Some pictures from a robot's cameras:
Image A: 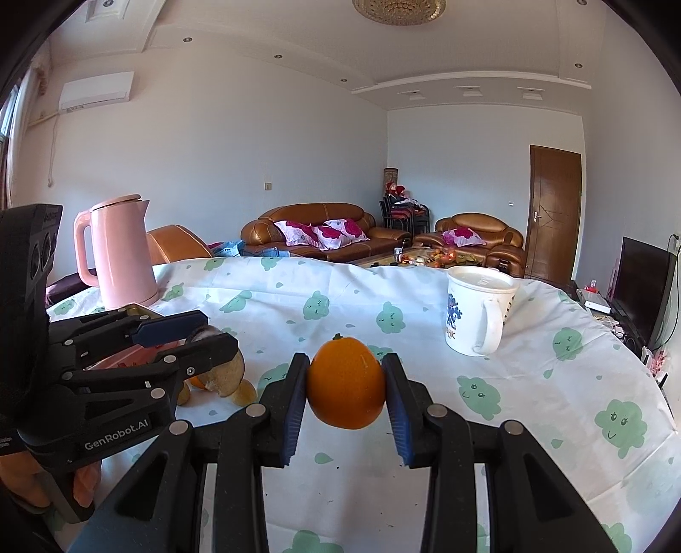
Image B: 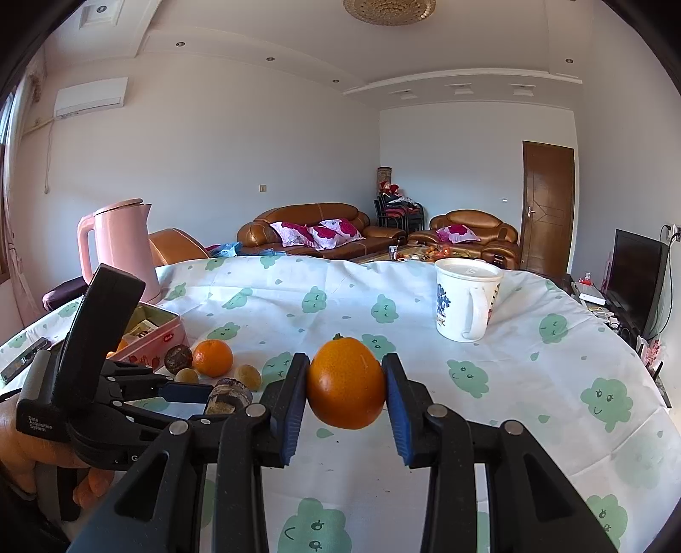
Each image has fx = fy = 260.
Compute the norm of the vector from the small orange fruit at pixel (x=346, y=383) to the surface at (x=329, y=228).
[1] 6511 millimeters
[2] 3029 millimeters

2

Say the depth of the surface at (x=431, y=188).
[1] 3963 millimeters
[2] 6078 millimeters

1

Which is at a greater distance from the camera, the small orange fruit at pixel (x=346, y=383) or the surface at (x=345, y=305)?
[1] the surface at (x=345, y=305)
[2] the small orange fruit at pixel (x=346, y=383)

1

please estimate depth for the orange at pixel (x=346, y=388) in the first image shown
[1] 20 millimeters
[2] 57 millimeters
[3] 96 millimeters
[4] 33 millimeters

3

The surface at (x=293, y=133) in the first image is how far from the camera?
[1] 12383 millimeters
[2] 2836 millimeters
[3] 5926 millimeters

2

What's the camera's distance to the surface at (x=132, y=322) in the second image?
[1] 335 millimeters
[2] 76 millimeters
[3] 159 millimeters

1

